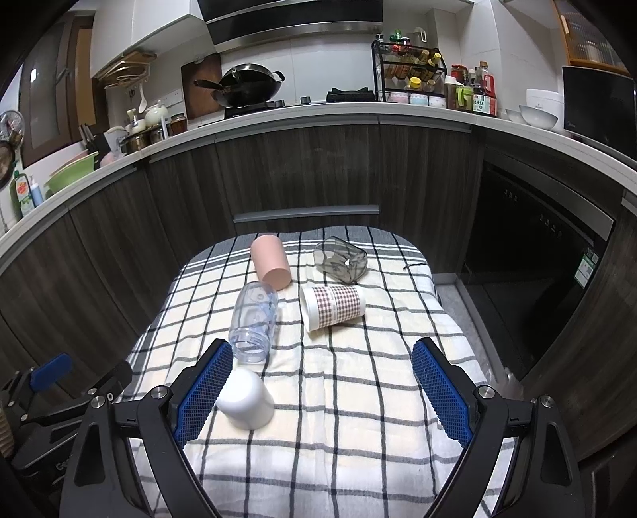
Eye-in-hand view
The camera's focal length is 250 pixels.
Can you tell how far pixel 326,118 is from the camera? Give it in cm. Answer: 70.4cm
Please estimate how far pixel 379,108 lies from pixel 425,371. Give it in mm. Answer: 818mm
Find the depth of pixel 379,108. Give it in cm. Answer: 65.4cm
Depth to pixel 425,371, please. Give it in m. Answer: 0.093m
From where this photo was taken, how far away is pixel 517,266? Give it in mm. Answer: 587mm
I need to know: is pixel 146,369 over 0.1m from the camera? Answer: Yes
